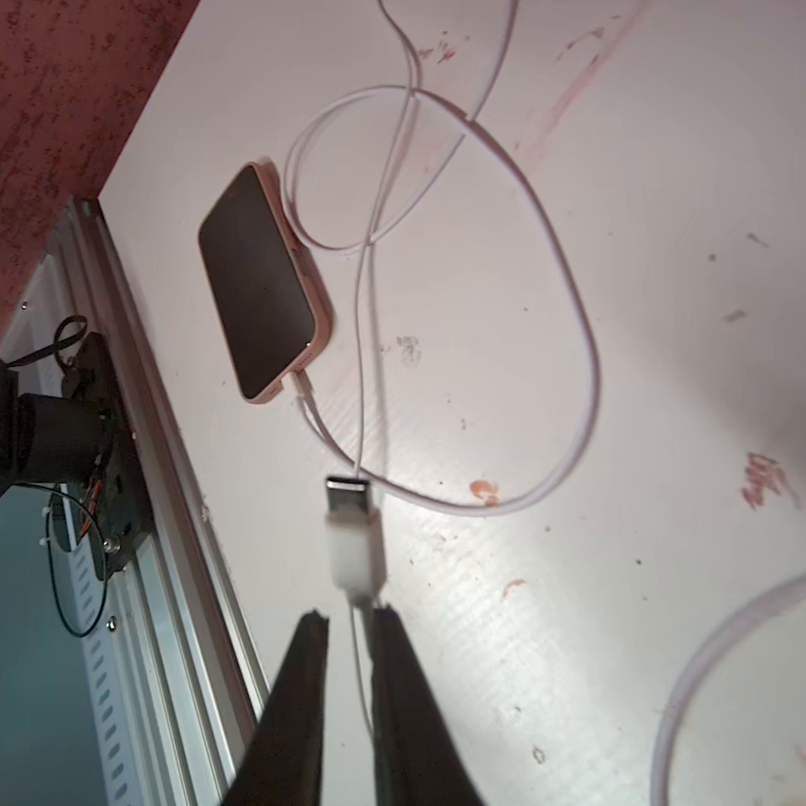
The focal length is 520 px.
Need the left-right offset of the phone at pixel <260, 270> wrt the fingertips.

5.3 centimetres left

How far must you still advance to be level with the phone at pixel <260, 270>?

roughly 24.9 centimetres

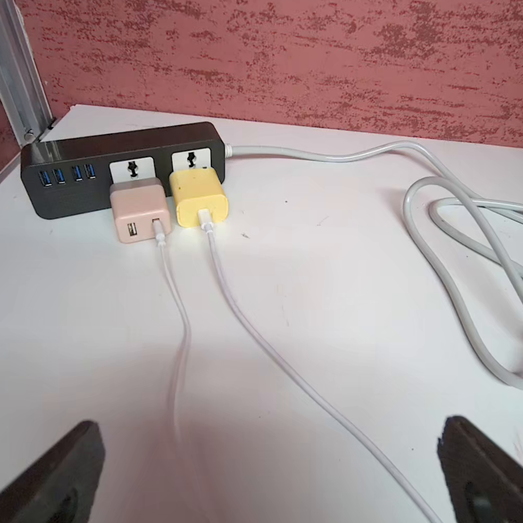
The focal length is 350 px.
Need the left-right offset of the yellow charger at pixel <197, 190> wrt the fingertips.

6.1 centimetres left

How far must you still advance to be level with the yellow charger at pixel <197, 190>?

roughly 21.0 centimetres

